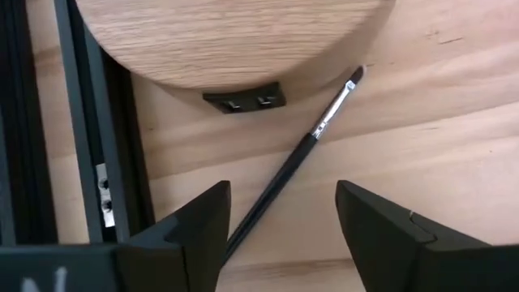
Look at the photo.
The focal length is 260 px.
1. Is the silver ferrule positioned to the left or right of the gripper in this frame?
Right
